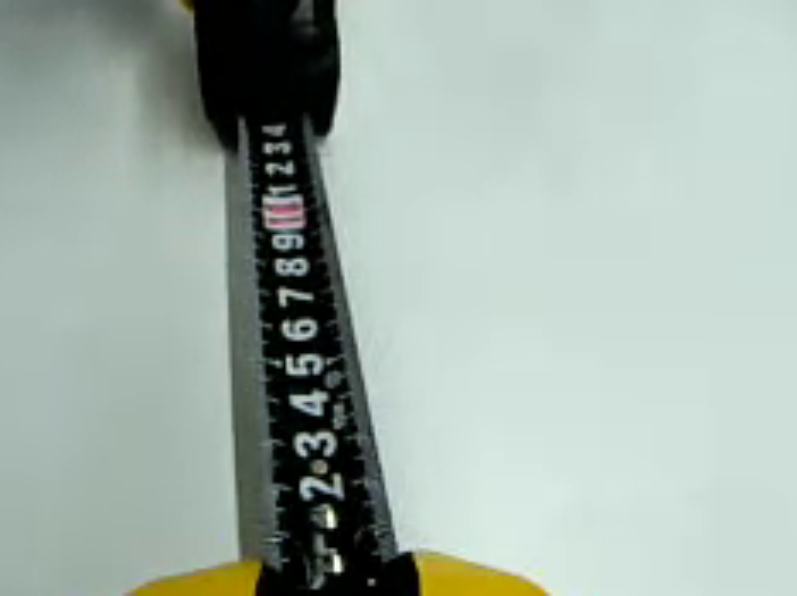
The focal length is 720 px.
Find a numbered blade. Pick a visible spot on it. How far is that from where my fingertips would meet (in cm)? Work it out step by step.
Where the fingertips would meet: at (360, 526), depth ≈ 12.5 cm
Numbered blade: at (315, 512), depth ≈ 12.2 cm
Ahead = object depth − fingertip depth = 12.2 − 12.5 = -0.3 cm
Right of the fingertips ≈ -0.8 cm
Down from the fingertips ≈ -0.5 cm
Straight-line distance = √(ahead² + right² + down²) = √((-0.3)² + (-0.8)² + (-0.5)²) = 1.0 cm
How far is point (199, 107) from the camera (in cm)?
26.0
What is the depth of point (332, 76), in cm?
22.7
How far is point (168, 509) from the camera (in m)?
0.138
